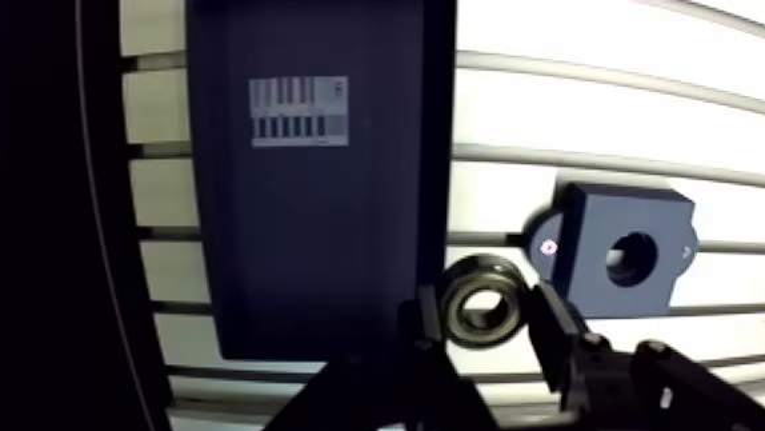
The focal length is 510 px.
Q: What's the white barcode label's width?
A: 0.036m
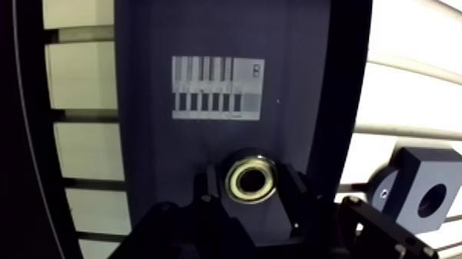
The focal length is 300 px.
Q: What's the white striped label's width?
A: 0.050m
